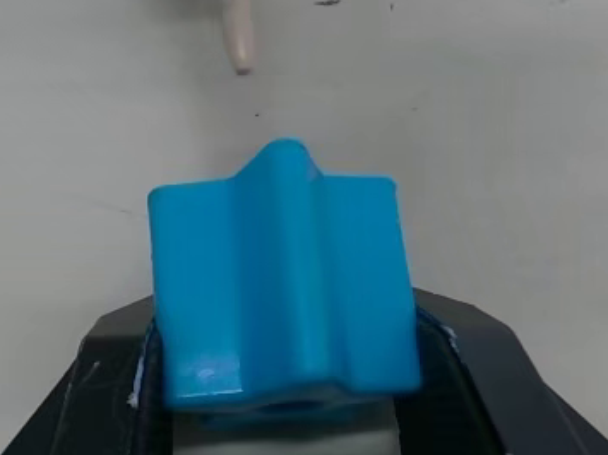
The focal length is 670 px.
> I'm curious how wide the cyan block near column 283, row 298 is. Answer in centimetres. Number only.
3.1
